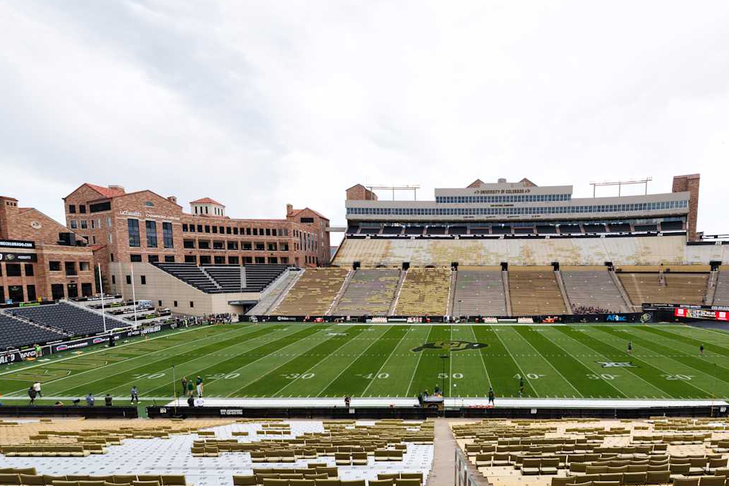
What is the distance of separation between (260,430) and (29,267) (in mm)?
58131

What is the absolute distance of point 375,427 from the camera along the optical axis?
2061cm

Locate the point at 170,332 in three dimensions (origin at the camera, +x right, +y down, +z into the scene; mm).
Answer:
(-22723, 11846, 63240)

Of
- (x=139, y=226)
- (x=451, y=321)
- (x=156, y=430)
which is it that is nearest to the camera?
(x=156, y=430)

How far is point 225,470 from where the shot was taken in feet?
42.6

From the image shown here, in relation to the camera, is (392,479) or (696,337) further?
(696,337)

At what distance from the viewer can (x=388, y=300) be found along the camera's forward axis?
7136 cm

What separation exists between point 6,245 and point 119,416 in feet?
155

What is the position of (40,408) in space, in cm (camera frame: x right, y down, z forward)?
(-1713, 949, 2893)

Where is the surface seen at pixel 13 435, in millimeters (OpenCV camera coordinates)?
(-14358, 8471, 22411)

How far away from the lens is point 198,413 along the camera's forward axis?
28.3 meters

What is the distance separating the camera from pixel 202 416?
92.4ft

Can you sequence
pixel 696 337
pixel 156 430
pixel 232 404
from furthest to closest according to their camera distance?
pixel 696 337 → pixel 232 404 → pixel 156 430

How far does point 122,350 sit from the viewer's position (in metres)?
50.9

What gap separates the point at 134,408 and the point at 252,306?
169ft

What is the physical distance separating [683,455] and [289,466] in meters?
11.0

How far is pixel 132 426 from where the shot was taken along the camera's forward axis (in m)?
24.8

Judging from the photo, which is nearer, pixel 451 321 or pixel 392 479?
pixel 392 479

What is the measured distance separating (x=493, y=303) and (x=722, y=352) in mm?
33122

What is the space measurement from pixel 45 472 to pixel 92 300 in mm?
65691

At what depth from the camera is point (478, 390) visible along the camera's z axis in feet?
99.3

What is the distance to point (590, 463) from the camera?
1048 centimetres
